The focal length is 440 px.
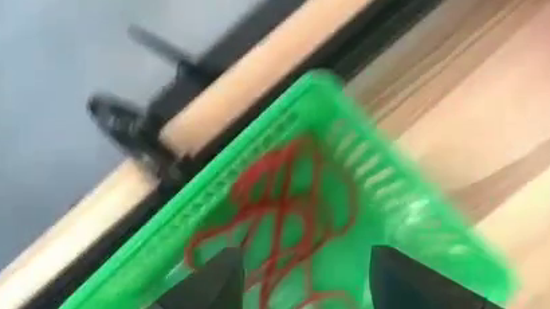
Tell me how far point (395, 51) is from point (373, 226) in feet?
0.28

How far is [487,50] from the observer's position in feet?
0.70

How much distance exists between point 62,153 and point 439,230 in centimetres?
115.1

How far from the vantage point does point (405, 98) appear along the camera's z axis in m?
0.21

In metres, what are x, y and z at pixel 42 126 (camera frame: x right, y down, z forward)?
(-0.614, -0.072, 1.148)

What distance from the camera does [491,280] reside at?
6.14 inches

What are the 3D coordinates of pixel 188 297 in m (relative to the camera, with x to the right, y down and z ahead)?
(-0.015, 0.025, 0.073)

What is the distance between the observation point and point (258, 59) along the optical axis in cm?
21.7

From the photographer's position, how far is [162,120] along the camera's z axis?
0.761 ft

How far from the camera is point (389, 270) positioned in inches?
3.53

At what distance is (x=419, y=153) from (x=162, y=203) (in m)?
0.13

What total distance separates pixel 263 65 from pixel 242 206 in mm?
69

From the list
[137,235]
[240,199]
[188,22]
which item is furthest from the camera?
[188,22]

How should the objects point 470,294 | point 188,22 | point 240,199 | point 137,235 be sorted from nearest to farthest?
1. point 470,294
2. point 137,235
3. point 240,199
4. point 188,22

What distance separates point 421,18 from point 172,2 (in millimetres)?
992

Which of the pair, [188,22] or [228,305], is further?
[188,22]

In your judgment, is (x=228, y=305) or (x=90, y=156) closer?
(x=228, y=305)

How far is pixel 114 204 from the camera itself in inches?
8.91

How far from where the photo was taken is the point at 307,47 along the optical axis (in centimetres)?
20.7

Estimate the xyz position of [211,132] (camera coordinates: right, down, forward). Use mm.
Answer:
(-31, -11, 217)

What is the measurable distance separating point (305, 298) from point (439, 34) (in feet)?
0.48

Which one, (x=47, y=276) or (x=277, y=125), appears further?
(x=47, y=276)

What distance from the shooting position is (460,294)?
0.07m
